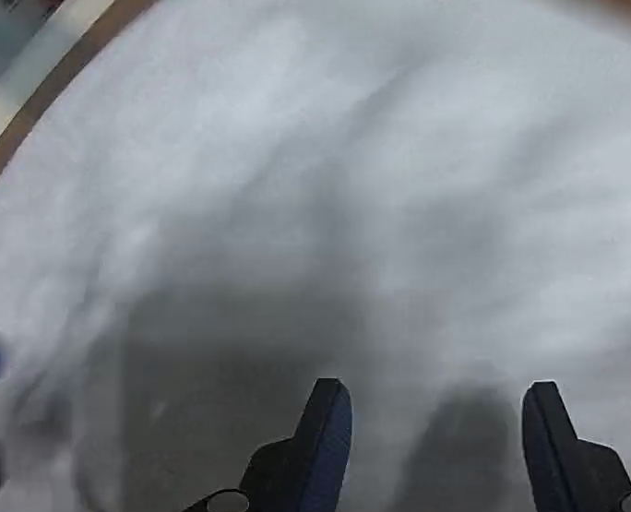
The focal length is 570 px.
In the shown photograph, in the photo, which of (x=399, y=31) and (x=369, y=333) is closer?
(x=369, y=333)

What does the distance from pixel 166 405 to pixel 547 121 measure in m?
0.146

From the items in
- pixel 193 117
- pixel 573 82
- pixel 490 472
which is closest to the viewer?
pixel 490 472

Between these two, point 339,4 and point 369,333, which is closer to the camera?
point 369,333

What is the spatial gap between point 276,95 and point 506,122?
0.083m

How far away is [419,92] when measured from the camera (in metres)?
0.183

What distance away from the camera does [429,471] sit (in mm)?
135

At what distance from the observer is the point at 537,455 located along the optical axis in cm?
9.5

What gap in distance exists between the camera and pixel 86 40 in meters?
0.260

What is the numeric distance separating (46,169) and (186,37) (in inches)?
3.21

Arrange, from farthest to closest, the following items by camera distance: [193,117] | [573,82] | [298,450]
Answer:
[193,117] > [573,82] > [298,450]

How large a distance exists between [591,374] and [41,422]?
17.4 cm

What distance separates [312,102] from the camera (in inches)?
7.71

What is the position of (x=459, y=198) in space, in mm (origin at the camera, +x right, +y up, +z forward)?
(42, 17, 162)

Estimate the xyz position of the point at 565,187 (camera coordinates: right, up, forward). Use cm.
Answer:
(7.1, 2.0, 15.2)

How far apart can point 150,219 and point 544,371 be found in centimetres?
13.7

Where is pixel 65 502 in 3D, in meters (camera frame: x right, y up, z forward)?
(-0.085, -0.078, 0.161)

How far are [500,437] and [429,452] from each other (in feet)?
0.060

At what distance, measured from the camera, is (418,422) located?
141 mm

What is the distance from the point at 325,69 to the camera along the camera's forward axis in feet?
0.659

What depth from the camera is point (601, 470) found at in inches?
3.17

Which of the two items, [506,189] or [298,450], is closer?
[298,450]

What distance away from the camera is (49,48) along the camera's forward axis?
0.269 meters
